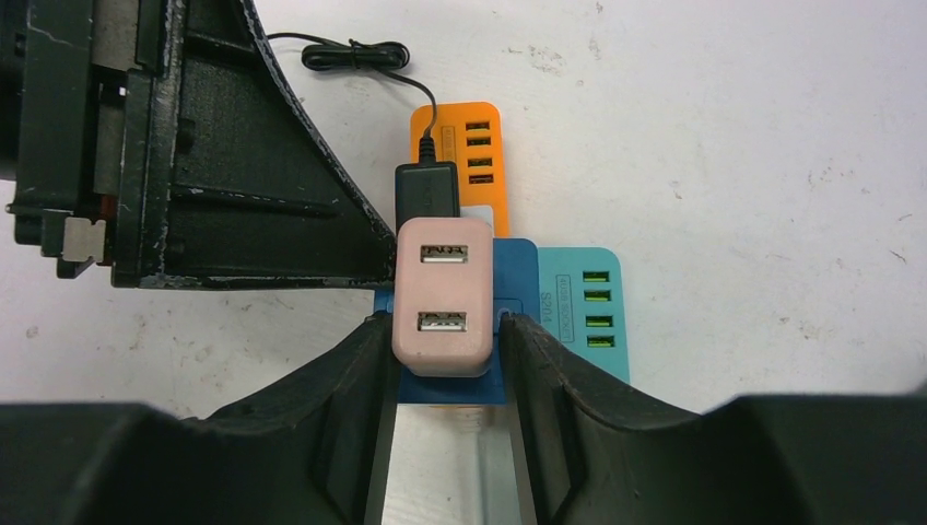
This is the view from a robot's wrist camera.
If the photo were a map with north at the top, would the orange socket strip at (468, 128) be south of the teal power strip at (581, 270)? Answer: no
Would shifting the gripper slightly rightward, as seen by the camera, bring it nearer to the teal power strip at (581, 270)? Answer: yes
